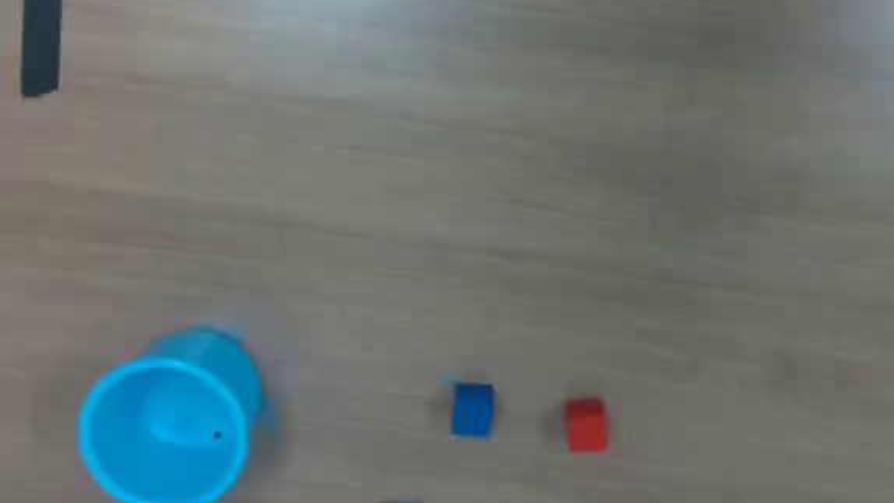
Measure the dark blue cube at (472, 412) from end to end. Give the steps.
True size ≈ 3.5 cm
Endpoints: (472, 383), (472, 436)
Size in the image = 436 − 383 = 53 px
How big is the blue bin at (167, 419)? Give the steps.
True size ≈ 9.6 cm
Endpoints: (134, 360), (223, 492)
Size in the image = √((223 − 134)² + (492 − 360)²) = 159 px
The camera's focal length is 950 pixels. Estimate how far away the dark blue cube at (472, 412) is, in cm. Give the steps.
Depth = focal length × true size ÷ size in the image = 950 × 3.5 ÷ 53 = 62.7 cm
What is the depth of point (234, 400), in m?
0.57
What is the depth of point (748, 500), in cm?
66.5
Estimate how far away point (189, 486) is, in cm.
59.8
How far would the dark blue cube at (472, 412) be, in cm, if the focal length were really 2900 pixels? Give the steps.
Depth = focal length × true size ÷ size in the image = 2900 × 3.5 ÷ 53 = 191.5 cm
